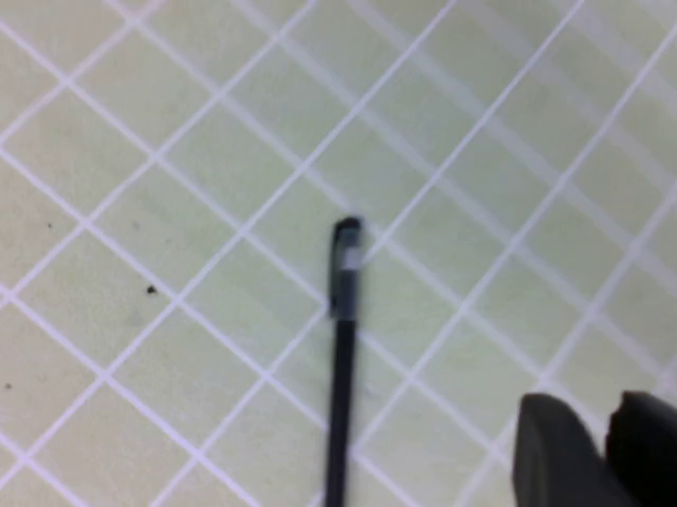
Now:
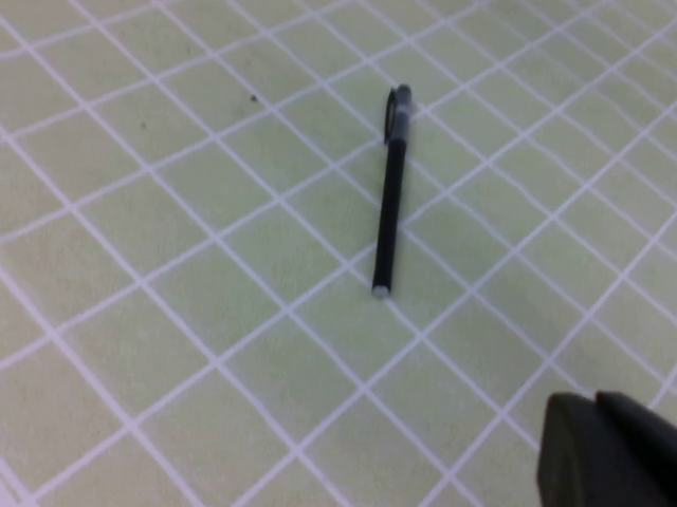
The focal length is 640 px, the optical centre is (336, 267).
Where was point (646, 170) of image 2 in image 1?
out of view
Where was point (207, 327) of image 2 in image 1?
out of view
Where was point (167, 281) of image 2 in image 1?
out of view
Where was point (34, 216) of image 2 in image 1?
out of view
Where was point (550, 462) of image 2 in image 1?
on the gripper
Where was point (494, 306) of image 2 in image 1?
out of view
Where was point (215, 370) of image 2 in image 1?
out of view
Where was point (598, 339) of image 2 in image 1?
out of view
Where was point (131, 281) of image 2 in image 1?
out of view
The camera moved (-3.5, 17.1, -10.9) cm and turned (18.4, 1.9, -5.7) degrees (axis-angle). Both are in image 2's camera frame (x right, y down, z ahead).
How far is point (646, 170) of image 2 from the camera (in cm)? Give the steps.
Same point in image 1: out of view, so can't triangulate
Depth ≈ 41.7 cm
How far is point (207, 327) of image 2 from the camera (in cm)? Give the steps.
Same point in image 1: out of view, so can't triangulate
Depth ≈ 27.1 cm
